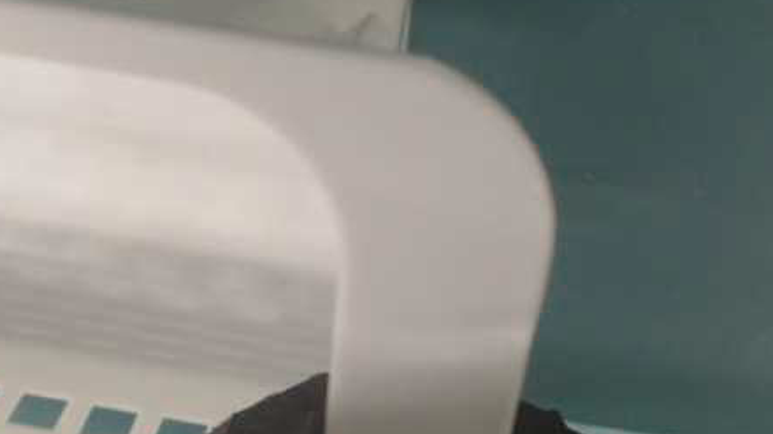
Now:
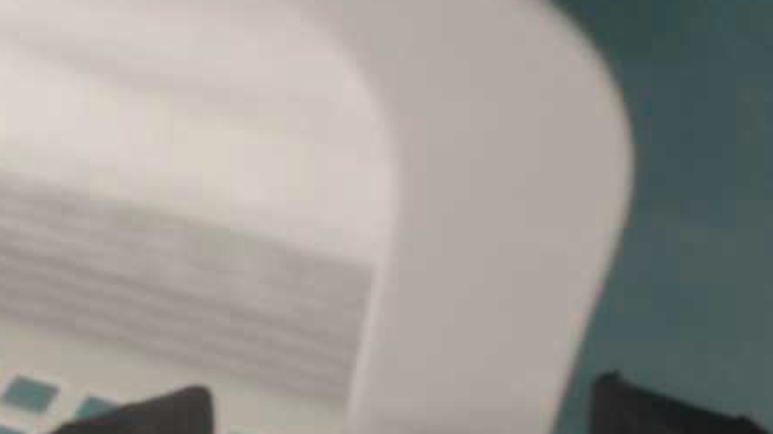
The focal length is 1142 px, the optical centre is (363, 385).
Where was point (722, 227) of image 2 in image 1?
[662, 189]
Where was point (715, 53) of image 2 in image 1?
[640, 23]
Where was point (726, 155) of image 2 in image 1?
[659, 120]
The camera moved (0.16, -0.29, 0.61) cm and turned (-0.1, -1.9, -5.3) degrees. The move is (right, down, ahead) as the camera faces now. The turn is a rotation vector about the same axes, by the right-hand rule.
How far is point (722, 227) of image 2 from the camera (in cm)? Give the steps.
Match in image 1: (662, 189)
Lens distortion: small
Without the rotation = (662, 189) rotated by (0.1, 1.9, 5.3) degrees = (720, 216)
Parallax in y = 216 - 227 = -11 px
Pixels from centre = 216 - 385 = -169 px
Depth = (focal length * move down - pixels from centre * move ahead) / parallax = (1142 * (-0.29) - (-169) * 0.61) / (-11) = (-331.18 - (-103.09)) / (-11) = -228.09 / (-11) = 20.7 cm
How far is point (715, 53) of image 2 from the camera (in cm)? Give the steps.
Match in image 1: (640, 23)
Lens distortion: small
Without the rotation = (640, 23) rotated by (0.1, 1.9, 5.3) degrees = (713, 47)
Parallax in y = 47 - 53 = -6 px, too small to triangulate
Depth ≈ 19.4 cm
